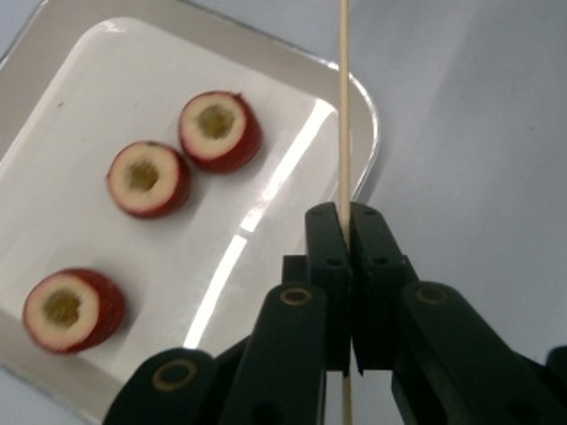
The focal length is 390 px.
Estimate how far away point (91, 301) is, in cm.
13.1
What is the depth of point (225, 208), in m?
0.154
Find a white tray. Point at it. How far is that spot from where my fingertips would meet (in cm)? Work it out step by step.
Where the fingertips would meet: at (332, 238), depth ~ 11.4 cm
White tray: at (110, 61), depth ~ 16.8 cm
Forward = object depth - fingertip depth = 16.8 - 11.4 = 5.4 cm
Right of the fingertips ~ -9.3 cm
Down from the fingertips ~ -7.4 cm
Distance = sqrt(forward**2 + right**2 + down**2) = sqrt(5.4**2 + (-9.3)**2 + (-7.4)**2) = 13.1 cm
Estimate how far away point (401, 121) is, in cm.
15.8
